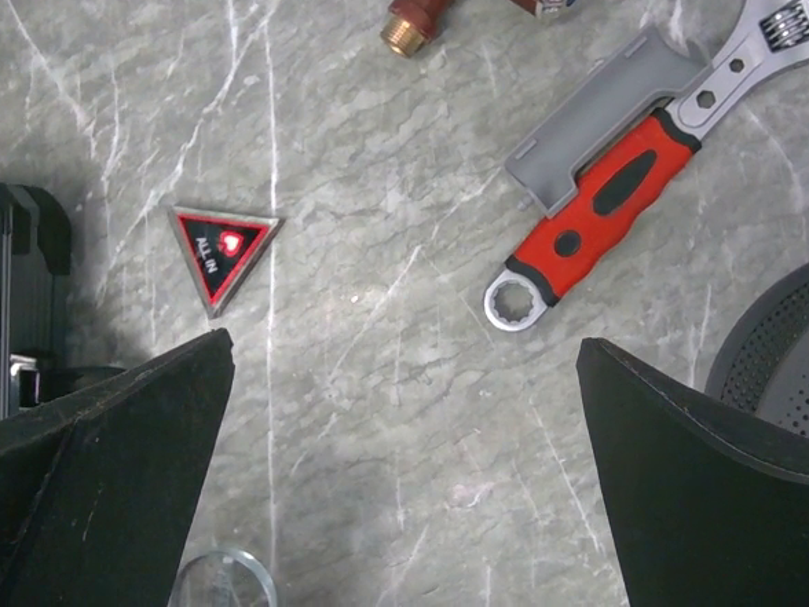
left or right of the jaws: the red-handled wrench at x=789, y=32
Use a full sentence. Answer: The side of the gripper that the red-handled wrench at x=789, y=32 is on is the right.
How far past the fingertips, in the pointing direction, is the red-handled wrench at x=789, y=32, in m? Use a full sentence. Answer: Measured along the approach axis, the fingertips are short of the red-handled wrench at x=789, y=32 by 0.186 meters.
